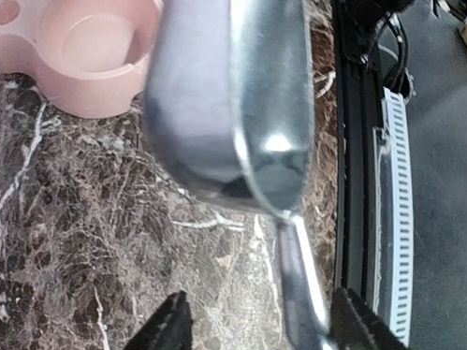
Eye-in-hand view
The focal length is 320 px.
the pink double bowl near (70, 22) depth (from camera) - 299 mm
in-plane offset from the gripper axis to the pink double bowl near (70, 22) - Left by 207 mm, up by 79 mm
